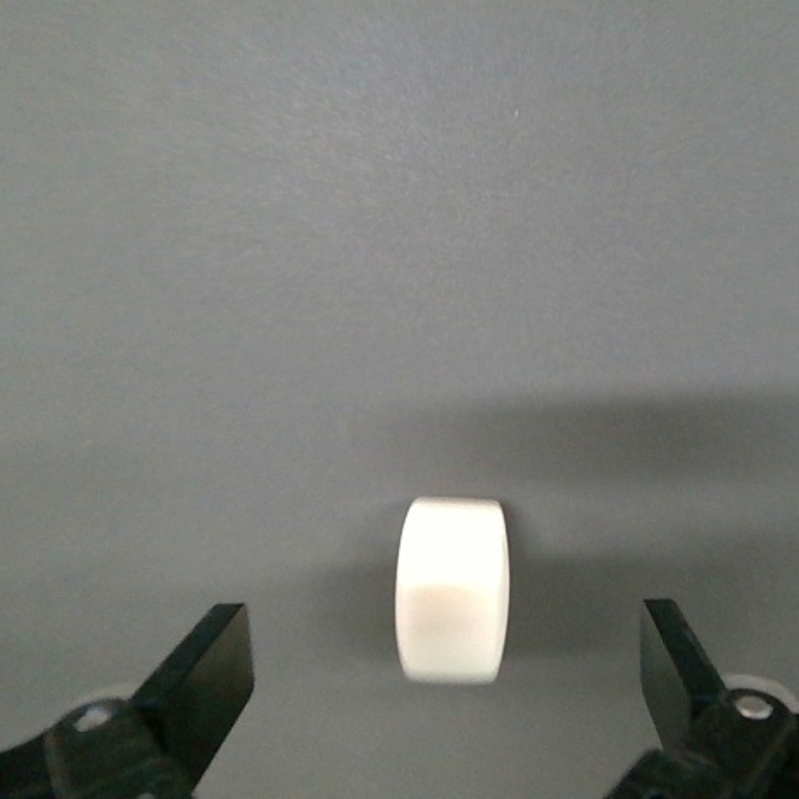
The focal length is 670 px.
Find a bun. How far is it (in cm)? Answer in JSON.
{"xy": [451, 566], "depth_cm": 21.8}
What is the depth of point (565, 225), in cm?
22.5
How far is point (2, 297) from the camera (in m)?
0.233
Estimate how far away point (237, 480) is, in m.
0.242
